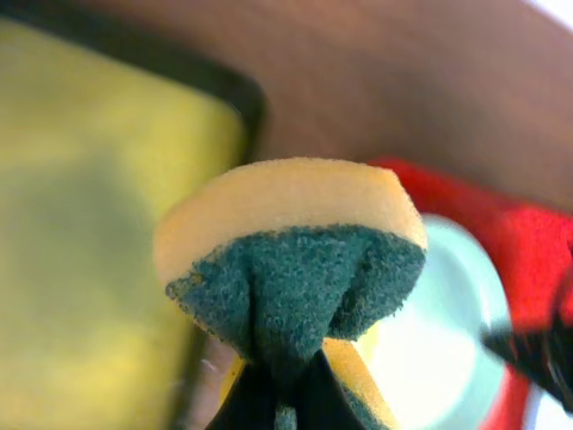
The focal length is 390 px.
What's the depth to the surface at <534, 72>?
The surface at <534, 72> has a depth from the camera of 40.7 cm.

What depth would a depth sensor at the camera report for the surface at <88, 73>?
Judging by eye, the surface at <88, 73> is 24.6 cm from the camera.

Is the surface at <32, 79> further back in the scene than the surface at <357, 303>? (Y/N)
Y

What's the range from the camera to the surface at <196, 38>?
The camera depth at the surface at <196, 38> is 27.8 cm.

